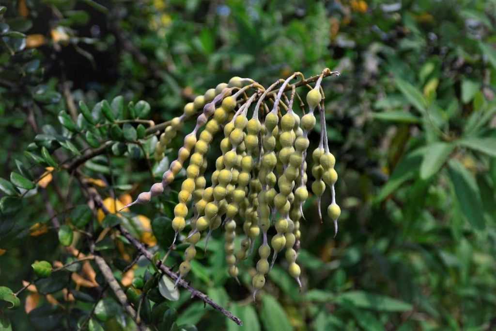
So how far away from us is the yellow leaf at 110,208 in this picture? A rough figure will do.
57 centimeters.
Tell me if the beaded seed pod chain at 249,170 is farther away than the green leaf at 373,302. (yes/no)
No.
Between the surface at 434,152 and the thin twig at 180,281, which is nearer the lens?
The thin twig at 180,281.
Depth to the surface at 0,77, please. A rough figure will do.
58 centimeters.
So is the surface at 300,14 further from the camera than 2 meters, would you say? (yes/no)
No.
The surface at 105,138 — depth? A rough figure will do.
54 centimeters.
